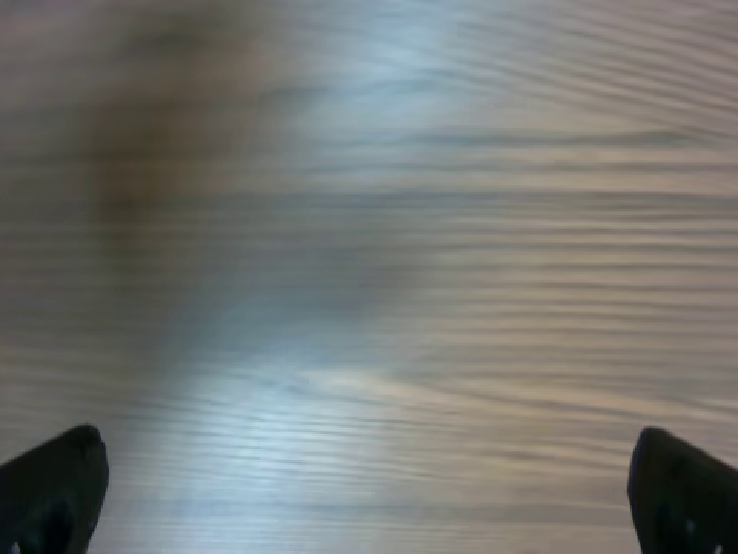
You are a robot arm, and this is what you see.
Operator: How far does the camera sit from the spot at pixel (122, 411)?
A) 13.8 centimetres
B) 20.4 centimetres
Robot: B
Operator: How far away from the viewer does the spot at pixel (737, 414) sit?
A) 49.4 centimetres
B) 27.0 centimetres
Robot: B
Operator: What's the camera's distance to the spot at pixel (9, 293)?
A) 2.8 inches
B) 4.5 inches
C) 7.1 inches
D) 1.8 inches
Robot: C
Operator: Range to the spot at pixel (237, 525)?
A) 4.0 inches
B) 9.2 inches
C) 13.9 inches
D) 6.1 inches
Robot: B
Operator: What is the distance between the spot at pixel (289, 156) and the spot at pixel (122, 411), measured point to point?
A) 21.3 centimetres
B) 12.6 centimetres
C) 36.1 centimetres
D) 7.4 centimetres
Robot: B
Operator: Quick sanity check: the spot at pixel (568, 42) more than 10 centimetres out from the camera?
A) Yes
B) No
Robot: A
